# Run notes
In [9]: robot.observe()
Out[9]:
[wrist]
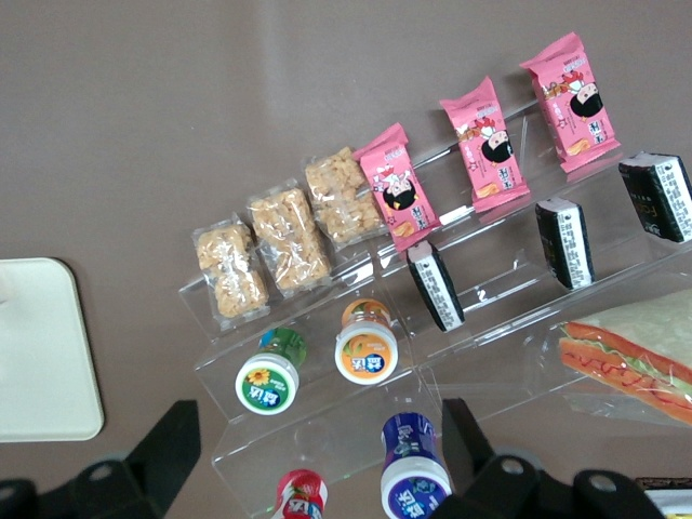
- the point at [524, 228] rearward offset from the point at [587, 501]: 40.9 centimeters
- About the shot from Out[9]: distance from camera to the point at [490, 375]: 53.0 centimeters
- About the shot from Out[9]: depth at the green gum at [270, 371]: 37.0 centimeters
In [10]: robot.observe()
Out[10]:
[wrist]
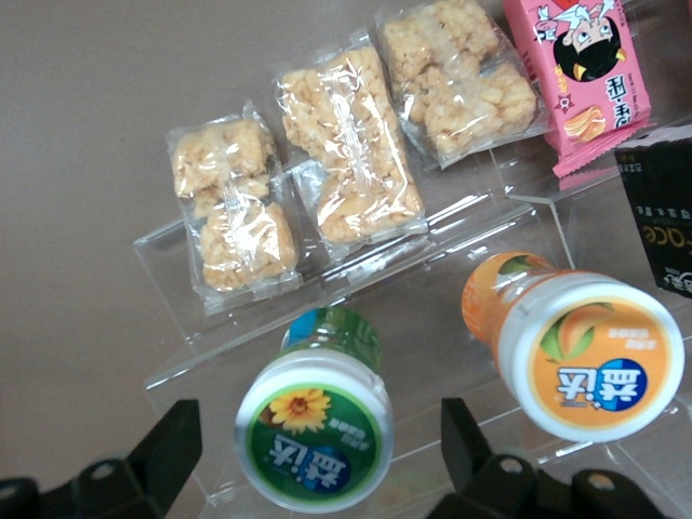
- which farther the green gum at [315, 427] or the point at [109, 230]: the point at [109, 230]
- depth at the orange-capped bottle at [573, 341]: 13.1 centimeters
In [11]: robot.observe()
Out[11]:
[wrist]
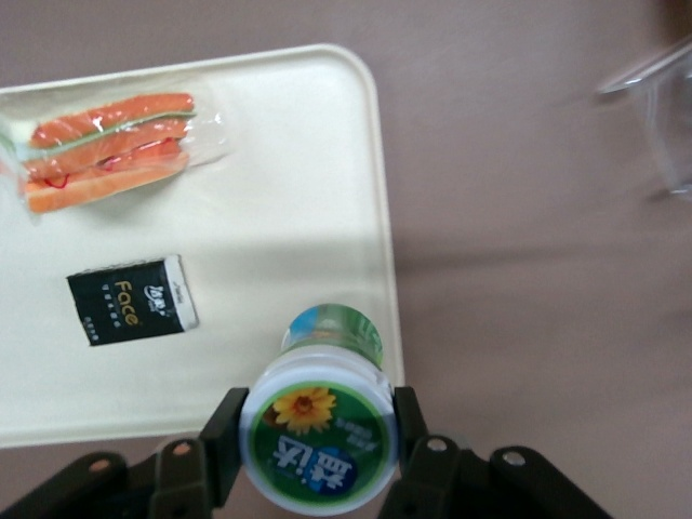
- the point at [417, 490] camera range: 8.2 centimeters
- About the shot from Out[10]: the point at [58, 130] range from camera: 30.0 centimeters
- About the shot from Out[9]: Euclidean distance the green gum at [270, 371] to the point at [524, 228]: 33.4 centimeters
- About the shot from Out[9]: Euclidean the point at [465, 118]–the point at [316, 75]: 18.0 centimeters
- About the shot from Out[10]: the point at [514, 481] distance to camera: 9.0 centimeters
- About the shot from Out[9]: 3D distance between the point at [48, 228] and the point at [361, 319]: 44.0 centimeters
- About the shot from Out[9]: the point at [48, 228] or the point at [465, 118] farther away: the point at [48, 228]
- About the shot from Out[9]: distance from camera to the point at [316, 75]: 47.3 centimeters
